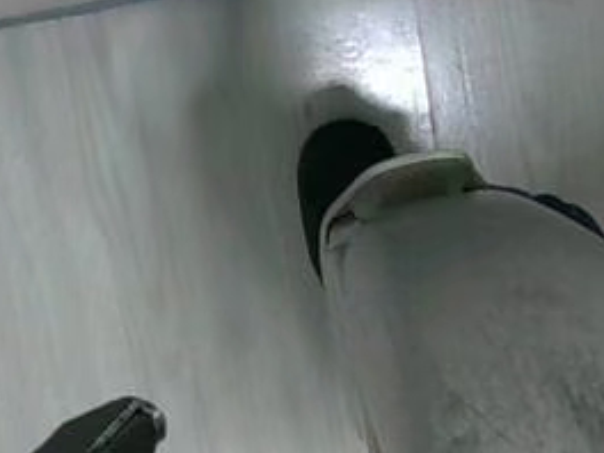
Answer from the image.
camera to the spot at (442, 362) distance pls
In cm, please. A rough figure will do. 16 cm.
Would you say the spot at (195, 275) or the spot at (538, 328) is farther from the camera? The spot at (195, 275).
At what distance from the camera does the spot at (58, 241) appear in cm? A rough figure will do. 60 cm.
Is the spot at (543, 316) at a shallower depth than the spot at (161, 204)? Yes.
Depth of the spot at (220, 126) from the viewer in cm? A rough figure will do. 59 cm.
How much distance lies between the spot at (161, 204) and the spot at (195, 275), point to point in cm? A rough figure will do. 5 cm.
